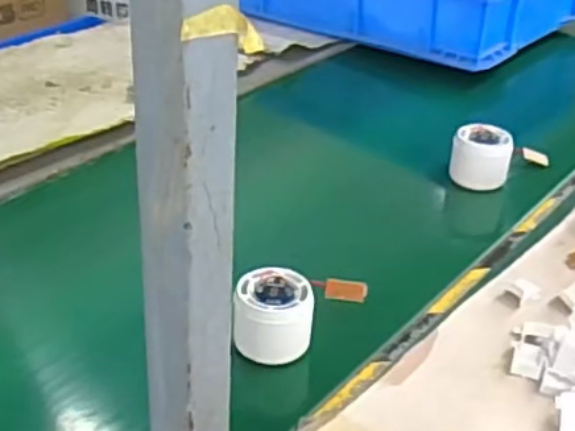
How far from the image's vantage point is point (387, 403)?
1.791ft

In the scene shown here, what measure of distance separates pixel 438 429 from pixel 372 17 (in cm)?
74.1

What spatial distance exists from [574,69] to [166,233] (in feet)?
3.672

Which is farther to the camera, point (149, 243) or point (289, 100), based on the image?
point (289, 100)

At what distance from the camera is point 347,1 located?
1149 millimetres

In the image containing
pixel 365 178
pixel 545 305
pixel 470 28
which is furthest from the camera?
pixel 365 178

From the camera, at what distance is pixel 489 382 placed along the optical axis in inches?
22.53

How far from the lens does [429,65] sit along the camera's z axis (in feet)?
3.676

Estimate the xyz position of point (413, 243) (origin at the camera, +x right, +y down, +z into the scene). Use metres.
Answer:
(0.174, 0.038, 1.126)

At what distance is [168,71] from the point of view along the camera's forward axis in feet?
0.963

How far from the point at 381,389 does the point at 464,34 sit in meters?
0.627

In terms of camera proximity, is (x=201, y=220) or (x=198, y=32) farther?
(x=201, y=220)

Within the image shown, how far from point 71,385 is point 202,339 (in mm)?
559

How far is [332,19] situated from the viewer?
3.827 feet

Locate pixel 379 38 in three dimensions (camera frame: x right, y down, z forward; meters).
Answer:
(0.130, -0.251, 1.152)

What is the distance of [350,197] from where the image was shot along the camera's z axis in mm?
1163

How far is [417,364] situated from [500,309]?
0.336 feet

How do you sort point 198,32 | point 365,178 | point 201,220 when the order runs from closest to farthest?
point 198,32, point 201,220, point 365,178

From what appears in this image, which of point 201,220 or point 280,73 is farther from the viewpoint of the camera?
point 280,73

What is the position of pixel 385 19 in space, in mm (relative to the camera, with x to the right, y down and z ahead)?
(137, -274, 1131)

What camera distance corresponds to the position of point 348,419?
1.741 feet

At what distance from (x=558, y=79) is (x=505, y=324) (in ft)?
2.531

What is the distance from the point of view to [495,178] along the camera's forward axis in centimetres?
82.2
